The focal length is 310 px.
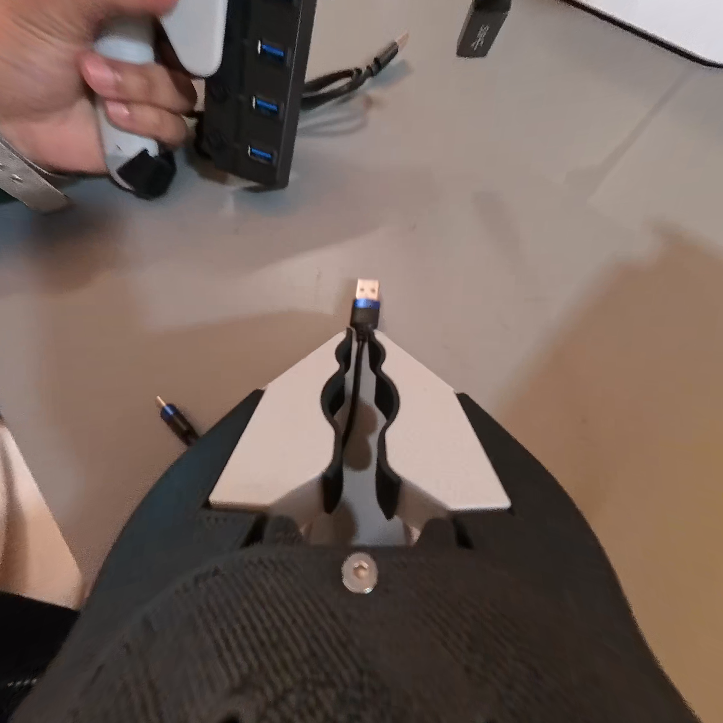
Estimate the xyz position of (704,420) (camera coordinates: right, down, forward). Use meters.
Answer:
(0.164, 0.028, 0.146)

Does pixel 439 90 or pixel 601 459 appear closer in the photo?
pixel 601 459

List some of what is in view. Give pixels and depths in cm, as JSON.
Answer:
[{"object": "hub", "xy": [260, 91], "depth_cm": 15.8}, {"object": "black connector", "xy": [483, 27], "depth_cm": 13.8}]

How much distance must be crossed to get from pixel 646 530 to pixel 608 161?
8.35 inches

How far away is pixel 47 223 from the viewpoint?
0.661ft

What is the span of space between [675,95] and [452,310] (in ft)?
0.742

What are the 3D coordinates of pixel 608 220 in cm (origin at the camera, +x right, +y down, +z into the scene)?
(14.7, -8.4, 18.1)

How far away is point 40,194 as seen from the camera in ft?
0.588

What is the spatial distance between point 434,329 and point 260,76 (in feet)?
0.517

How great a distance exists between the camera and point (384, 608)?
46 mm

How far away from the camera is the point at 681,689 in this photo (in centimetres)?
11.9

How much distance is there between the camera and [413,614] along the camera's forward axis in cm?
4.6

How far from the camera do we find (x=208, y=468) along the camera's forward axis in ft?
0.233

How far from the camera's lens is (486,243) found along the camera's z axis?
0.595 ft

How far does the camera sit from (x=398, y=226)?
0.188 m

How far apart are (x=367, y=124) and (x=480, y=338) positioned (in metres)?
0.172

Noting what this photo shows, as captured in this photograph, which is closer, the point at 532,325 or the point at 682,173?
the point at 532,325
